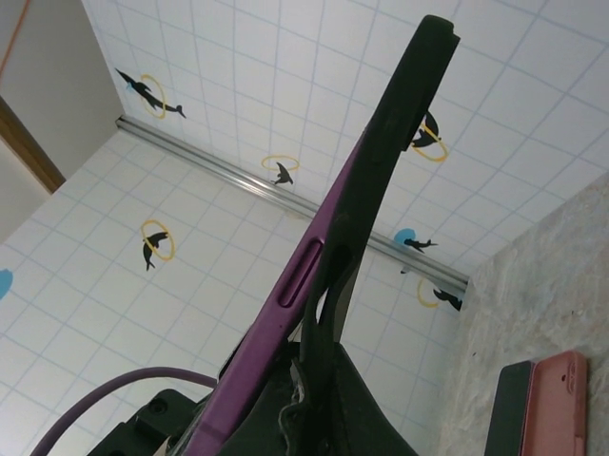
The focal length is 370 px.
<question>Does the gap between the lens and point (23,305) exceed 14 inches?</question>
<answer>Yes.</answer>
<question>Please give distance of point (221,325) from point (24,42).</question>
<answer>About 1639 millimeters.</answer>
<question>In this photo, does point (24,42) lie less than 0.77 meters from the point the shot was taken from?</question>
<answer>No.</answer>
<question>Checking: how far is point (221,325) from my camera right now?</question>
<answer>About 772 millimeters.</answer>
